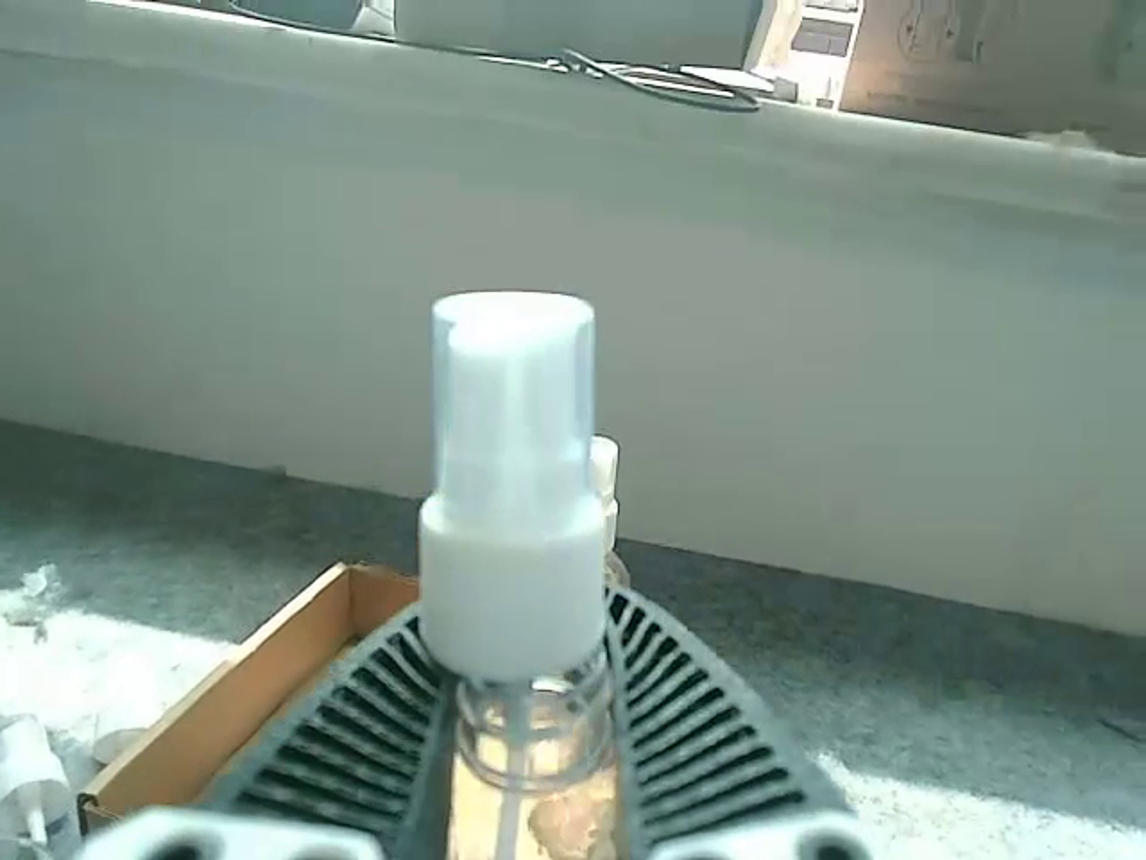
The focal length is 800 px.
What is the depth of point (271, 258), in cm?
47.8
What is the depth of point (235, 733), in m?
0.312
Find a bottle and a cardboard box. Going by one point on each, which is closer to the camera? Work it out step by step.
Bottle: at (511, 524), depth ≈ 8.3 cm
Cardboard box: at (169, 765), depth ≈ 27.5 cm
Depths: 8.3 < 27.5
Closer to the camera: bottle
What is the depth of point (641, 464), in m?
0.495
